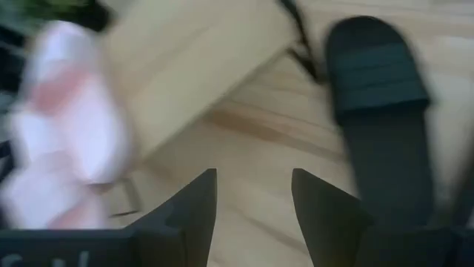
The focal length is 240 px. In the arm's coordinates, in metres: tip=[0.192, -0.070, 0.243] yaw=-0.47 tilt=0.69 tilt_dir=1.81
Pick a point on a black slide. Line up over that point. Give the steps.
Black slide: pixel (381, 99)
Going straight down, the gripper lands at: (329, 172)
Offset right in the picture ≈ 0.065 m
Offset up in the picture ≈ 0.081 m
Picture right, in the arm's axes = (cos(yaw), sin(yaw)) = (cos(-0.47), sin(-0.47)) = (0.892, -0.453)
Picture up, in the arm's axes = (-sin(yaw), cos(yaw)) = (0.453, 0.892)
Move = offset right * picture right + offset up * picture up = 0.065 * (0.892, -0.453) + 0.081 * (0.453, 0.892) = (0.095, 0.043) m
Target = tip + move = (0.192, -0.070) + (0.095, 0.043) = (0.287, -0.027) m
Distance to move = sqrt(0.095^2 + 0.043^2) = 0.104 m
Lined up to begin with (within 0.02 m)? 0.104 >= 0.02, so no
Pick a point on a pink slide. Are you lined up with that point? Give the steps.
Pink slide: pixel (71, 140)
Going straight down, the gripper lands at: (329, 172)
Offset right in the picture ≈ -0.274 m
Offset up in the picture ≈ 0.039 m
Picture right, in the arm's axes = (cos(yaw), sin(yaw)) = (cos(-0.47), sin(-0.47)) = (0.892, -0.453)
Picture up, in the arm's axes = (-sin(yaw), cos(yaw)) = (0.453, 0.892)
Move = offset right * picture right + offset up * picture up = -0.274 * (0.892, -0.453) + 0.039 * (0.453, 0.892) = (-0.227, 0.159) m
Target = tip + move = (0.192, -0.070) + (-0.227, 0.159) = (-0.035, 0.089) m
Distance to move = sqrt((-0.227)^2 + 0.159^2) = 0.277 m
Lined up (within 0.02 m)? 0.277 >= 0.02, so no
